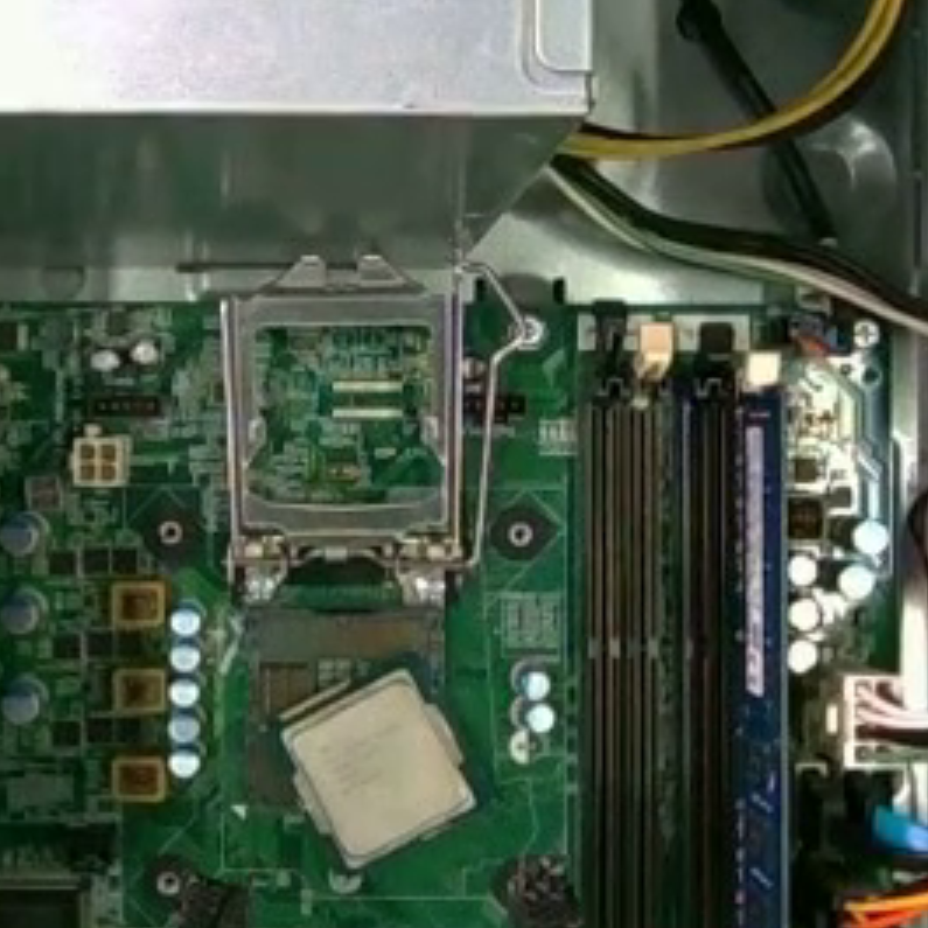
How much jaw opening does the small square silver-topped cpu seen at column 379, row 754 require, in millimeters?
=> 34mm
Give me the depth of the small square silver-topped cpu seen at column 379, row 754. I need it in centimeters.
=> 29.1cm
